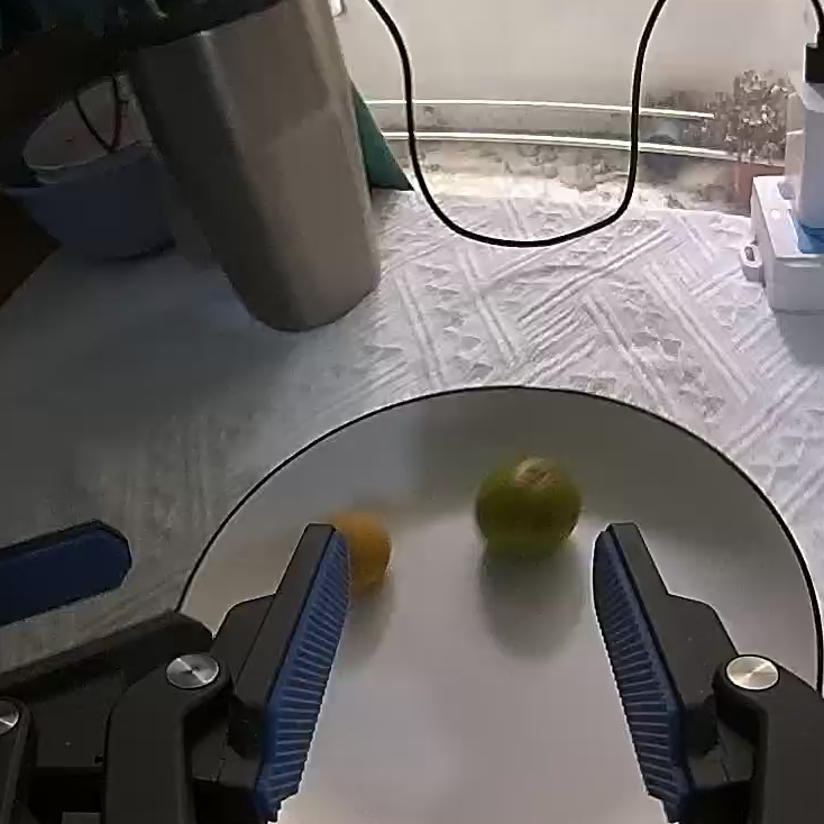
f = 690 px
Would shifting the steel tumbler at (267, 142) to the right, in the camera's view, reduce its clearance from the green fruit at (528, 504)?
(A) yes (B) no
A
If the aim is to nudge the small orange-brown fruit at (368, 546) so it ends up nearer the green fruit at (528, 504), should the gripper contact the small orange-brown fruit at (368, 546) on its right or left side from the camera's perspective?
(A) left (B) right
A
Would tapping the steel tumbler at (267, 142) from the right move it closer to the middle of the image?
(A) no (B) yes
A
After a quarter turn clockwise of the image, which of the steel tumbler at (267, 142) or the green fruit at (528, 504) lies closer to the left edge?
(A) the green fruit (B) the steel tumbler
A
